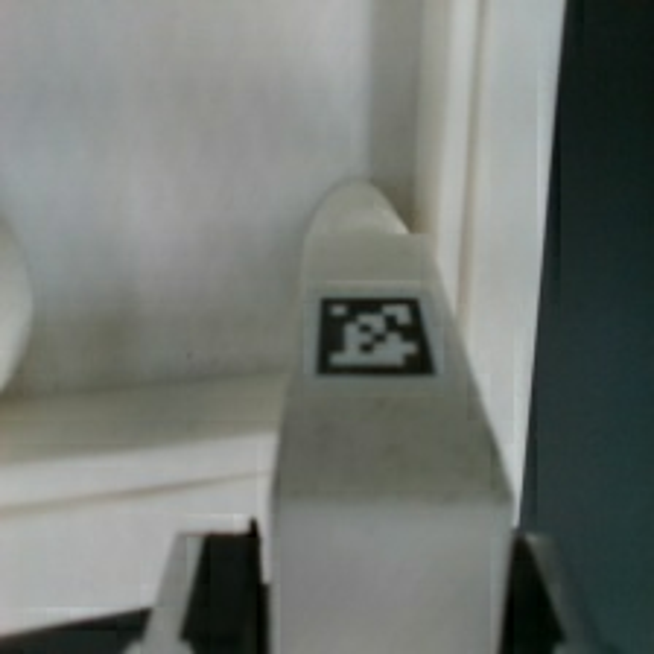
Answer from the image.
Find the depth of point column 608, row 360. Use m. No need to be exact. Digits only. Answer: 0.17
Could you tell me how far apart point column 270, row 199 and point column 594, row 383 really are? Use m. No need to be exact. Digits only. Answer: 0.13
From the camera's point of view, is point column 223, row 135 or point column 594, row 383 farther away? Answer: point column 594, row 383
Find the distance between point column 608, row 360 and point column 13, row 54. Use m. No need to be exact. Digits only. Answer: 0.20
